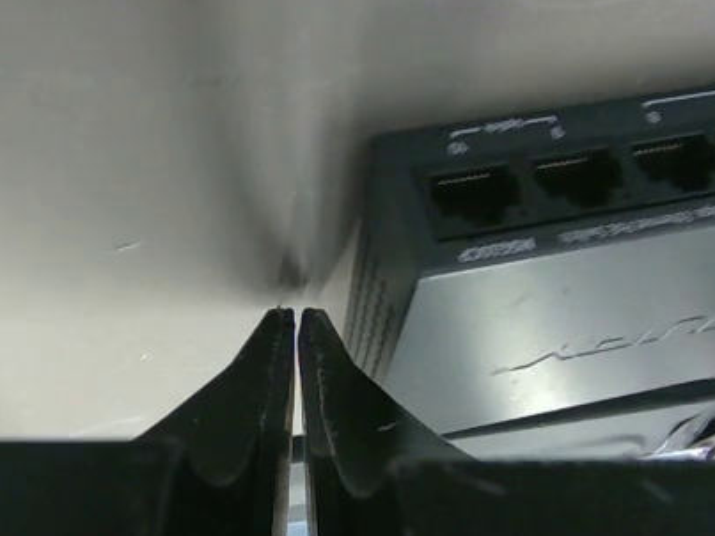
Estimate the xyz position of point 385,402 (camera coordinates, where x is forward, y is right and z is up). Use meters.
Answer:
(0.096, 0.004, -0.018)

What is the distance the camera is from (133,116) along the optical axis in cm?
9.2

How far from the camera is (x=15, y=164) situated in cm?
9.5

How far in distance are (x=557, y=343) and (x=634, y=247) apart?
0.038 metres

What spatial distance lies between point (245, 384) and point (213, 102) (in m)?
0.040

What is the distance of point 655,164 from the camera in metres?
0.108

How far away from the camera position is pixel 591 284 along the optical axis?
0.375 ft

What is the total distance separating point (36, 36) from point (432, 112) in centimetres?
5.9

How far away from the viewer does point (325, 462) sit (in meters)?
0.074

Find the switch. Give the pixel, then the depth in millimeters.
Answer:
(636,325), 140 millimeters

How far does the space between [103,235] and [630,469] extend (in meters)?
0.100

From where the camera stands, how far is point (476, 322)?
0.382 feet

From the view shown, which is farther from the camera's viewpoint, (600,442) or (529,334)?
(600,442)

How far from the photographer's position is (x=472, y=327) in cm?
11.9

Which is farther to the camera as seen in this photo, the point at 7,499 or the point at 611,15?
the point at 611,15

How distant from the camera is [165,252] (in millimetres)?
126

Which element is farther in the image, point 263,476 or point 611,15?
point 611,15

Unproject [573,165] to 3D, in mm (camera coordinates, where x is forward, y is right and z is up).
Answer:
(108, 33, 16)
